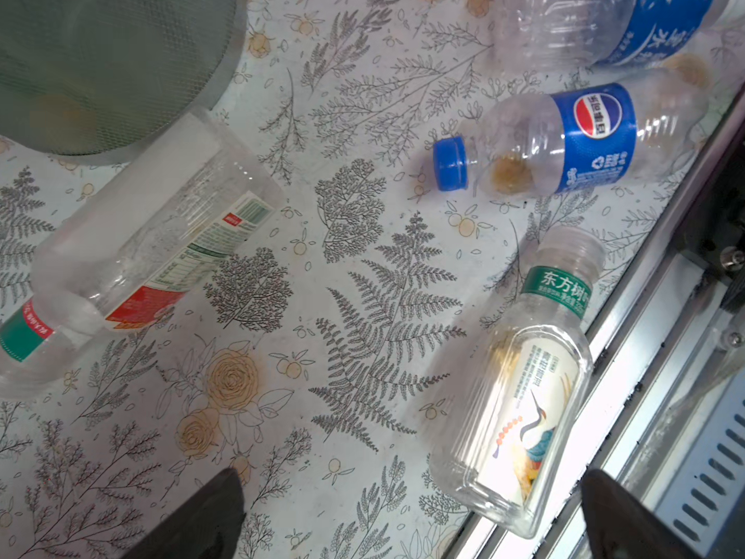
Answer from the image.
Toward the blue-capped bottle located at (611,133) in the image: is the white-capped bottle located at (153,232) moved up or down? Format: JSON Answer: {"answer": "up"}
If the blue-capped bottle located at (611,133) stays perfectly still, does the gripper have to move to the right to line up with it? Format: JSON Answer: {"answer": true}
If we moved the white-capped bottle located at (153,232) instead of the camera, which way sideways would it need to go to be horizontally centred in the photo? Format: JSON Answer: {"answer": "right"}
